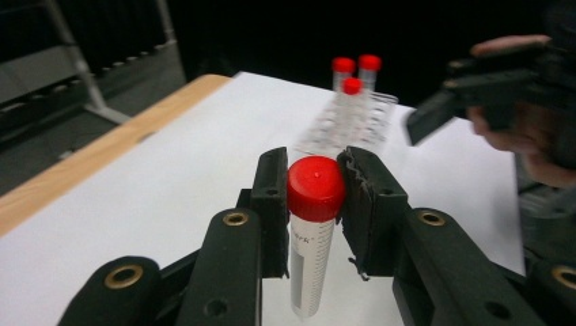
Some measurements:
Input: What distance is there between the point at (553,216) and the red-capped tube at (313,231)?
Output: In the real scene, the point at (553,216) and the red-capped tube at (313,231) are separated by 0.118 m, point to point.
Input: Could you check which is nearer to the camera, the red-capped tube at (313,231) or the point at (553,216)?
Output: Comparing how far the red-capped tube at (313,231) and the point at (553,216) are from the camera, the nearer is the red-capped tube at (313,231).
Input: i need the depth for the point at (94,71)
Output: The distance between the lens and the point at (94,71) is 2.010 m.
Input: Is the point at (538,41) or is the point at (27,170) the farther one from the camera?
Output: Of the point at (538,41) and the point at (27,170), the more remote from the camera is the point at (27,170).
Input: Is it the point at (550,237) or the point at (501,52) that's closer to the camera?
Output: Between the point at (550,237) and the point at (501,52), the lens is nearest to the point at (550,237).
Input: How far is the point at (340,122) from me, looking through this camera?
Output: From the lens, the point at (340,122) is about 0.355 m away.
